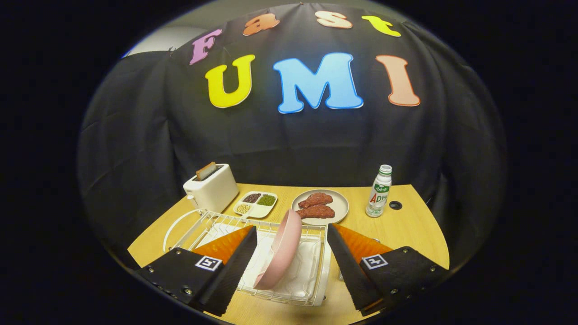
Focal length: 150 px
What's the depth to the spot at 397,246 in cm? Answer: 28.3 cm
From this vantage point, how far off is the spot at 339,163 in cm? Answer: 65.0 cm
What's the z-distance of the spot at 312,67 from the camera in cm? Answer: 49.4 cm
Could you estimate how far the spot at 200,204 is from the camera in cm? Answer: 46.8 cm
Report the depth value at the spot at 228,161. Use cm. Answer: 78.2 cm
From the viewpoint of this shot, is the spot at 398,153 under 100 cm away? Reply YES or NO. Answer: YES
